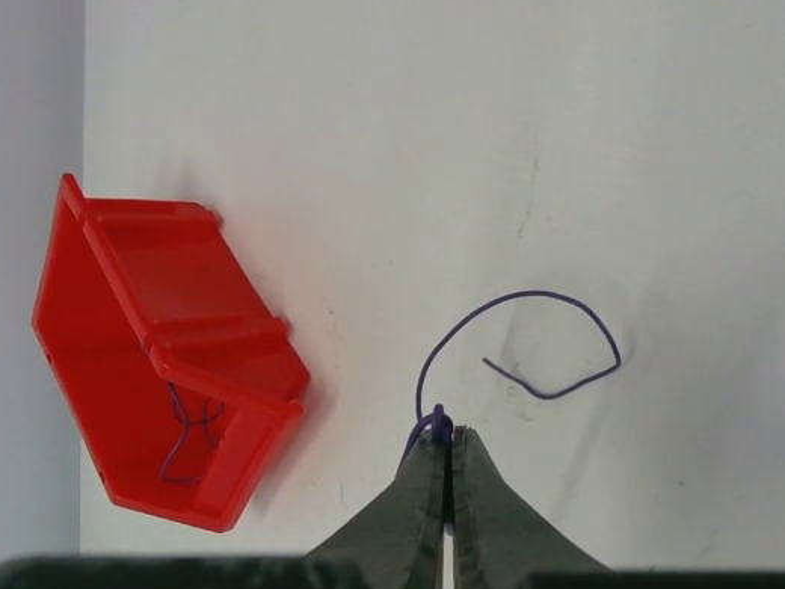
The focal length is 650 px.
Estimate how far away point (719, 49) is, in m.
0.20
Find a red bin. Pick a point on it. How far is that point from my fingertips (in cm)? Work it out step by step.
Where the fingertips would meet: at (451, 440), depth ≈ 14.9 cm
Red bin: at (156, 325), depth ≈ 31.0 cm
Forward = object depth - fingertip depth = 31.0 - 14.9 = 16.1 cm
Right of the fingertips ≈ -14.2 cm
Down from the fingertips ≈ -3.5 cm
Total distance = sqrt(forward^2 + right^2 + down^2) = sqrt(16.1^2 + (-14.2)^2 + (-3.5)^2) = 21.8 cm
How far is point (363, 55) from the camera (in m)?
0.30
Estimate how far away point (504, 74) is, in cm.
24.9
